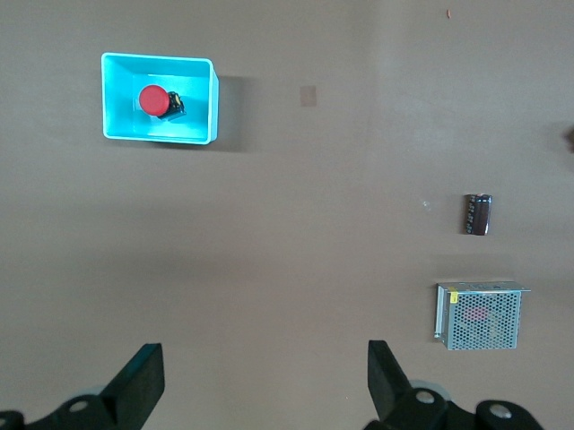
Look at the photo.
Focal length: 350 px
Operator: Hey, how wide's the red cap near (154,98), in m?
Robot: The real width of the red cap near (154,98) is roughly 0.04 m.
Operator: What is the depth value of the red cap near (154,98), in m?
Robot: The camera sees the red cap near (154,98) at a depth of 0.45 m.
Operator: How far back from the lens is the blue bin near (126,72), in m?
Robot: The estimated depth of the blue bin near (126,72) from the camera is 0.50 m.
